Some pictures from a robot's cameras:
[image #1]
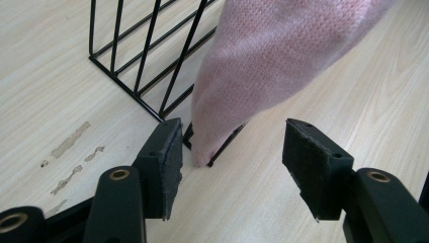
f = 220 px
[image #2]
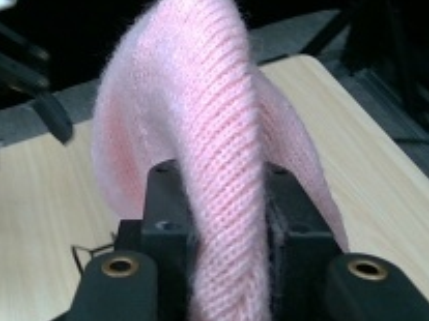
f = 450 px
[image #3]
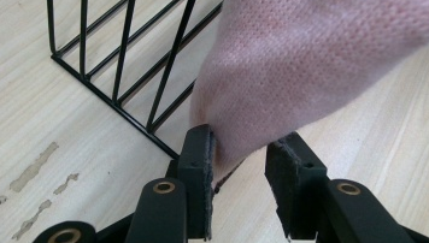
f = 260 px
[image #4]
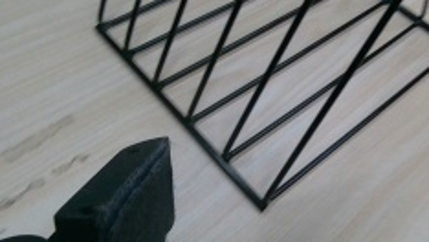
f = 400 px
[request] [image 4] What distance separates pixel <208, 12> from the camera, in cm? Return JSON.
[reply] {"result_cm": 28.9}
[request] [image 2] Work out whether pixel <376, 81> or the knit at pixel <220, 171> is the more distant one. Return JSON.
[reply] {"result": "pixel <376, 81>"}
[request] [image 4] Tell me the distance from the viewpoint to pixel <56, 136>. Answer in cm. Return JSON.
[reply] {"result_cm": 23.0}
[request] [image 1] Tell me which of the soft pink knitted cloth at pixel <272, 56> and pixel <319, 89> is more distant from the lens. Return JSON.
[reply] {"result": "pixel <319, 89>"}
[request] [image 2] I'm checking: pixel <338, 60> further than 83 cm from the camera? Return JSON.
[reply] {"result": true}
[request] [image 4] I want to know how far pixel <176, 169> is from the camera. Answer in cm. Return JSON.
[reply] {"result_cm": 21.8}
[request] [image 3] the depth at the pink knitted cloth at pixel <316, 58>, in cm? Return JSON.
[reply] {"result_cm": 6.3}
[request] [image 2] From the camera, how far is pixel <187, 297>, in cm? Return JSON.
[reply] {"result_cm": 8.0}
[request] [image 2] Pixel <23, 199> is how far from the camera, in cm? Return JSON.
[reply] {"result_cm": 55.0}
